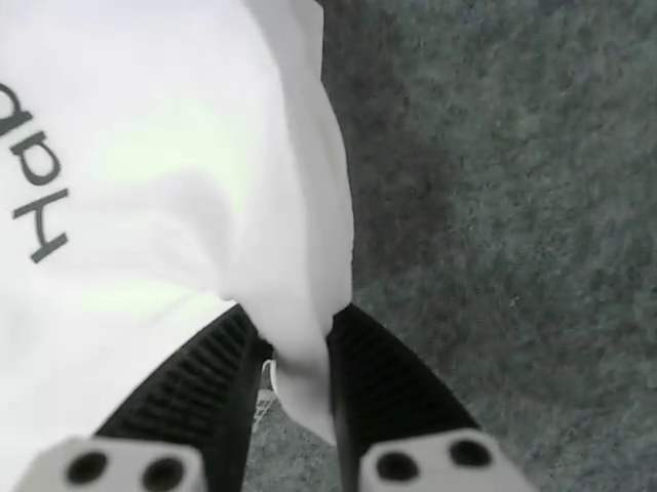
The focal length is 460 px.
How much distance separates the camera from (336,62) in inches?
5.08

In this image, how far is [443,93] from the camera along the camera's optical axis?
0.131 m

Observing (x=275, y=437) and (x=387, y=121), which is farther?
(x=275, y=437)

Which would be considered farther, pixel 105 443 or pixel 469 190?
pixel 469 190

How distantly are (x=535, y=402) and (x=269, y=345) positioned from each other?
10.5cm

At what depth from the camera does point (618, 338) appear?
6.19 inches

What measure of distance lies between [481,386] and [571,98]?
0.320ft

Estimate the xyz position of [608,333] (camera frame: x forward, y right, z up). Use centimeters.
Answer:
(15.6, 9.6, -3.1)

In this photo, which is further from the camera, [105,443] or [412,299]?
[412,299]

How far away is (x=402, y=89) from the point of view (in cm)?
13.1

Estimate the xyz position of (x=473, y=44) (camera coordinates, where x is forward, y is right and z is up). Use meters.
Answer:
(0.127, 0.041, 0.053)

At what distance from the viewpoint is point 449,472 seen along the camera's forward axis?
0.072m

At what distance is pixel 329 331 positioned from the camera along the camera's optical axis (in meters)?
0.118

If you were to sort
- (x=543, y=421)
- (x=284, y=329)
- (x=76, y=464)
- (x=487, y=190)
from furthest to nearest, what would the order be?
(x=543, y=421)
(x=487, y=190)
(x=284, y=329)
(x=76, y=464)

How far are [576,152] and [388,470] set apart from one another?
0.356 feet

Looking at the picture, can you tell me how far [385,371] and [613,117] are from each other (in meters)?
0.099

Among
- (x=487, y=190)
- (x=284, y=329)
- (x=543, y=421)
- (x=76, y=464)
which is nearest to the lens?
(x=76, y=464)

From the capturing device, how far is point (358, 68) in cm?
12.9

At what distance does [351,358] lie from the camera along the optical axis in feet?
0.342

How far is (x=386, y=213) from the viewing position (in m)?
0.144

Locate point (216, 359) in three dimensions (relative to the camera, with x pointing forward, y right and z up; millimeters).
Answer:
(102, -23, -26)

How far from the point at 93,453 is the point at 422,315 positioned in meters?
0.107

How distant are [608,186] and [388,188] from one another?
65mm
